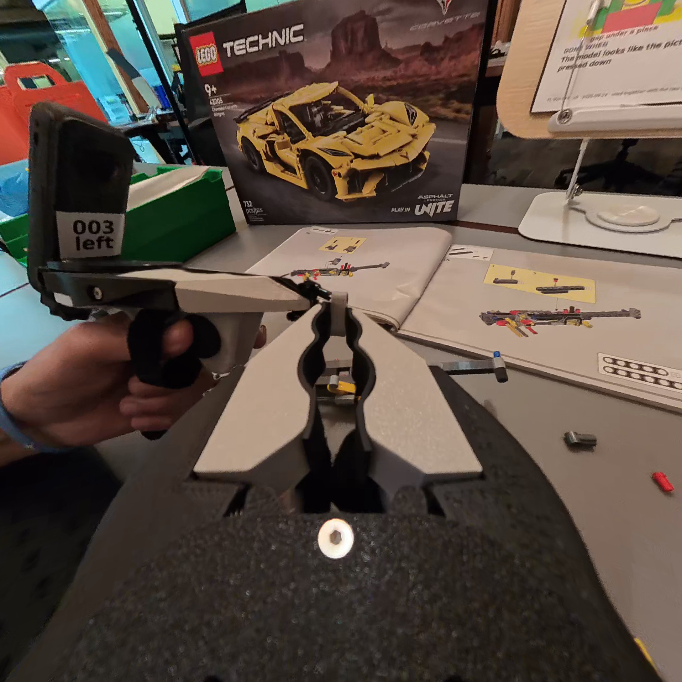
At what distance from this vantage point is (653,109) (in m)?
0.250

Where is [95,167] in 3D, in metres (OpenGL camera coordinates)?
(-0.146, 0.103, -0.171)

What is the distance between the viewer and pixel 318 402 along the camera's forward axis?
0.252 meters

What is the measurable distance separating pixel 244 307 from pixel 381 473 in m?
0.104

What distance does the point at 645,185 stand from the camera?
158.2cm

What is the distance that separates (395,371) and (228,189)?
32.80 inches

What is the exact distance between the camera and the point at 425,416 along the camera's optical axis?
0.077m

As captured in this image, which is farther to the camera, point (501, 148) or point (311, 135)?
point (501, 148)

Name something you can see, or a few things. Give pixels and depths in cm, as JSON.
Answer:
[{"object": "table", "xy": [554, 424], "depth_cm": 20.9}, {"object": "open instruction booklet", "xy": [554, 295], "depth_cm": 29.9}]

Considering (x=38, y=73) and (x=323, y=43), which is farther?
(x=38, y=73)

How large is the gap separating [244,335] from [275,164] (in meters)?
0.408

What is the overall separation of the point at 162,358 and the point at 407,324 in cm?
22.2

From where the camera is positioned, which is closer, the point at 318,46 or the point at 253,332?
the point at 253,332

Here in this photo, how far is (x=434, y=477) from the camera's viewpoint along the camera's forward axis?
0.063m

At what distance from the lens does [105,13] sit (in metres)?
4.108

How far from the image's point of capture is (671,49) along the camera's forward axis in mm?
245

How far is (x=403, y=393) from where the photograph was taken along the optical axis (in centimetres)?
8.5

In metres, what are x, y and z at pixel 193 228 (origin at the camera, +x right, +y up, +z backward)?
(-0.245, 0.185, -0.476)
